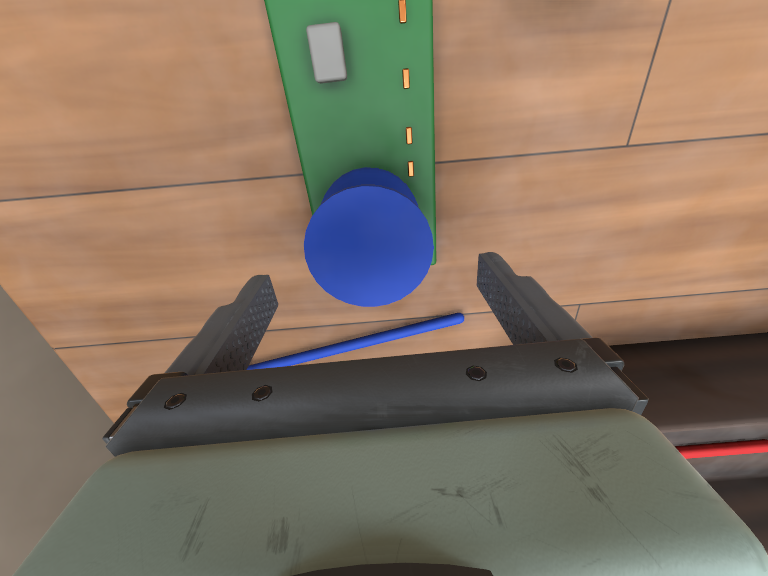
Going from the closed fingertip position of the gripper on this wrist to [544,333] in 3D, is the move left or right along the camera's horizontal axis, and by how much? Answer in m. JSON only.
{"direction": "right", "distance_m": 0.058}

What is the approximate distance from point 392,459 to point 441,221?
196 millimetres

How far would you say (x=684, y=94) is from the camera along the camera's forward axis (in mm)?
191

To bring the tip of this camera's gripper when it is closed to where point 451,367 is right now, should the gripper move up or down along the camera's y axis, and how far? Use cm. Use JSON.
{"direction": "down", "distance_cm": 2.4}

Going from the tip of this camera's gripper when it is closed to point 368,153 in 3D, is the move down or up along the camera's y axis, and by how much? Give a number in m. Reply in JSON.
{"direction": "up", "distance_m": 0.084}

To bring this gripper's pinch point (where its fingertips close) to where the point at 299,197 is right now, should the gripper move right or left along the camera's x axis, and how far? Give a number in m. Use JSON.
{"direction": "left", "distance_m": 0.056}

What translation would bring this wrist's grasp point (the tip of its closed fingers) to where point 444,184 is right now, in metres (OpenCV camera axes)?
(0.048, -0.069, 0.050)

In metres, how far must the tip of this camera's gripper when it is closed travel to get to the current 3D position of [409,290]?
0.021

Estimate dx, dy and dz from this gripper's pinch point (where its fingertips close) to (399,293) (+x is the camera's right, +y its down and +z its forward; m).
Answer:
(0.014, 0.008, 0.007)

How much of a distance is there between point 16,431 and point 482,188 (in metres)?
1.282

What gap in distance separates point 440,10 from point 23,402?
129.3 cm

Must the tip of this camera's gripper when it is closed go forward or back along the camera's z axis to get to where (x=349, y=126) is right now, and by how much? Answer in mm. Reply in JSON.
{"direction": "forward", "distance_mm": 24}

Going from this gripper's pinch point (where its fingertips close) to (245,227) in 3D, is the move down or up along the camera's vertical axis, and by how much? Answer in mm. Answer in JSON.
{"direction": "up", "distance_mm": 41}

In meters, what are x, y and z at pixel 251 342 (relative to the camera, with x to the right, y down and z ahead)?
(-0.058, 0.024, 0.132)

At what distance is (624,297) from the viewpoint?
26.8 centimetres

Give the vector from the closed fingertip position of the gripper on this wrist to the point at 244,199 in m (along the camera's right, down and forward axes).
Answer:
(-0.095, -0.059, 0.050)

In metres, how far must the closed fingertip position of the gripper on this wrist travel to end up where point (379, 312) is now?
0.106

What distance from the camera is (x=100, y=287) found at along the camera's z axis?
24.4 centimetres

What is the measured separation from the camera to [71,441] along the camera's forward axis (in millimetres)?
929

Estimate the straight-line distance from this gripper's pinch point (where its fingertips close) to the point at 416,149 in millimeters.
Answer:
96
